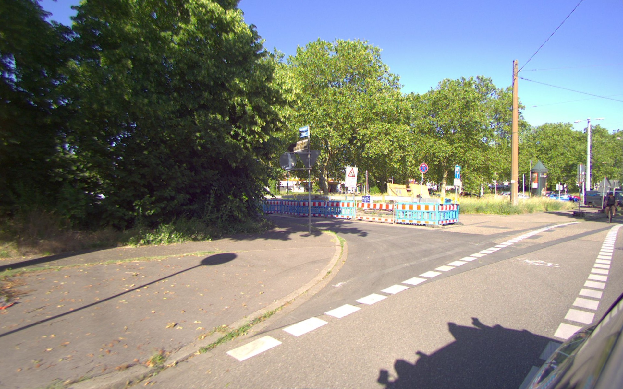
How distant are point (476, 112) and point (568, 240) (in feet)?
108

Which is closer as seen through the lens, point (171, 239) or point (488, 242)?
point (171, 239)

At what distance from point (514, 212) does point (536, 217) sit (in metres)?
2.12

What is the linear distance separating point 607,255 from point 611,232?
20.8 feet

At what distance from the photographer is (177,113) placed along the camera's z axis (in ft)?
34.6

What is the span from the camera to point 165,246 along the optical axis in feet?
24.0

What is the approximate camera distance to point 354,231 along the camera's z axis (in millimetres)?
12648

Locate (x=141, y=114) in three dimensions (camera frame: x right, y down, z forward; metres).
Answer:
(-4.45, -1.97, 8.68)

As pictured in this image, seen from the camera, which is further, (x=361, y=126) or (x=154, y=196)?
(x=361, y=126)

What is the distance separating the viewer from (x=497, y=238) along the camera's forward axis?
1068 centimetres

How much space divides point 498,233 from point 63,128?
15.1m

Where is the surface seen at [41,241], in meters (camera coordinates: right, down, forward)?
(-5.53, 1.01, 6.71)

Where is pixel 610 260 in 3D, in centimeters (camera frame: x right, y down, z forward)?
(682, 151, 724)

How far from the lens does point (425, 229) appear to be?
530 inches

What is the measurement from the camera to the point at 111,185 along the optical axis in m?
8.60

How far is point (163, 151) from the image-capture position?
9.42 metres

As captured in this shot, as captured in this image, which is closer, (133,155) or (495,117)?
(133,155)

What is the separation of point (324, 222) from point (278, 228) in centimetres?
460

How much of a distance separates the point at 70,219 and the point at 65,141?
2.58 metres

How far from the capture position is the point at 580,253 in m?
8.06

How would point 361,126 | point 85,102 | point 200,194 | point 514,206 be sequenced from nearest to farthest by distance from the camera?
point 85,102, point 200,194, point 514,206, point 361,126

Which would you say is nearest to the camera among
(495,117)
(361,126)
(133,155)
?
(133,155)

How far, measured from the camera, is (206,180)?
34.5 ft
